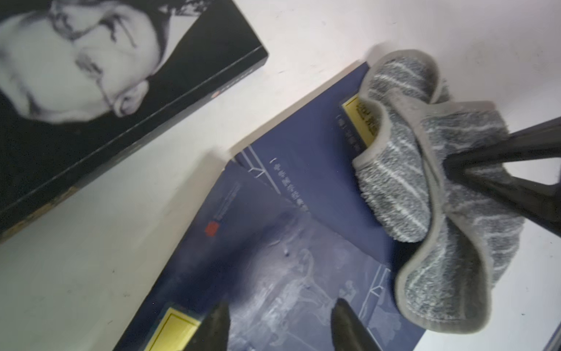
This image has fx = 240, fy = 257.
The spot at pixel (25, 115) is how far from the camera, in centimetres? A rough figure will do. 12 centimetres
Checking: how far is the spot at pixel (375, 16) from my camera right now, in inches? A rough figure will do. 8 inches
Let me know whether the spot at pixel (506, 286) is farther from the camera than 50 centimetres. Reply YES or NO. NO
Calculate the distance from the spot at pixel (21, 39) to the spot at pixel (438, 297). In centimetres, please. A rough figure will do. 28 centimetres
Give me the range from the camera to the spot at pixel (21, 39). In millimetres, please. 116 millimetres
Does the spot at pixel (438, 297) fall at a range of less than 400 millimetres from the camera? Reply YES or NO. YES
